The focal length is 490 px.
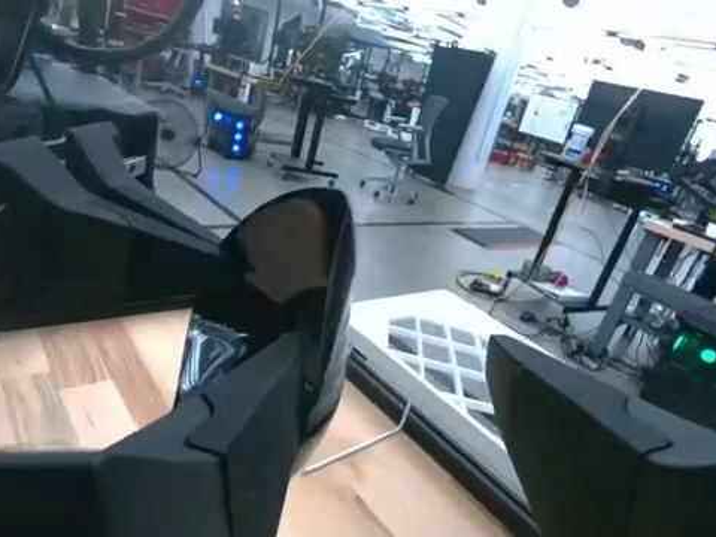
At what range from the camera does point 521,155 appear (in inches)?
184.62

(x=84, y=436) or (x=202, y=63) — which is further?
(x=202, y=63)

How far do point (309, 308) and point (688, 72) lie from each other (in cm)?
458.2

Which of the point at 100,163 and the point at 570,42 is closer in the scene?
the point at 100,163

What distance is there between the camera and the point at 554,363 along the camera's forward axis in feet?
0.29

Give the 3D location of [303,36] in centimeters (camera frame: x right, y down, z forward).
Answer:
(-49.7, -211.6, 440.9)

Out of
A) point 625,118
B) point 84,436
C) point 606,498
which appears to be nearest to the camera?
point 606,498

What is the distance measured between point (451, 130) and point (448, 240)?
4.338ft

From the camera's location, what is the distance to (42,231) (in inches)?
5.93

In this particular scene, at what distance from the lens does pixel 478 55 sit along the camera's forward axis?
4309 millimetres

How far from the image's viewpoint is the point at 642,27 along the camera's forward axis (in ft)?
12.78

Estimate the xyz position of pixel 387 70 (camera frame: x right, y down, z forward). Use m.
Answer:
(0.289, -1.966, 4.832)

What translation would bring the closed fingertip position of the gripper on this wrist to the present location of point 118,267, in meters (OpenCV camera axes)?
(-0.087, -0.019, 0.047)

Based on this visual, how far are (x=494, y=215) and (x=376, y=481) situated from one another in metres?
4.31

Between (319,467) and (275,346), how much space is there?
1.140 ft

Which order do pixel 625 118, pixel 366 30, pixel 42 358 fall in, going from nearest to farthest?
pixel 42 358 < pixel 625 118 < pixel 366 30

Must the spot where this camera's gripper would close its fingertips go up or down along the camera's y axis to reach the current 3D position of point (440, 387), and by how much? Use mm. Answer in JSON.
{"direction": "down", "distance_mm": 57}

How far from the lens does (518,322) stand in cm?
272.1

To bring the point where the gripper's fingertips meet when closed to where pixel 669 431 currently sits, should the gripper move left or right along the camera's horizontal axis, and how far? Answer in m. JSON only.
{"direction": "right", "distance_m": 0.033}

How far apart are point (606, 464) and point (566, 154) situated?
283.7 centimetres

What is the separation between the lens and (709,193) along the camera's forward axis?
2.15 m

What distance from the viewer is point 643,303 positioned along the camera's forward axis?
2.39 metres

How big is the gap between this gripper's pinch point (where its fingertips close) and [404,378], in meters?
0.20

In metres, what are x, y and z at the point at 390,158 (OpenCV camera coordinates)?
(0.303, -1.038, 4.613)

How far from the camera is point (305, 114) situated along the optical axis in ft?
13.88

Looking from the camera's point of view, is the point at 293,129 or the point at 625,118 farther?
the point at 293,129

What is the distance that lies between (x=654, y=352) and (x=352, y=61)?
373.0 cm
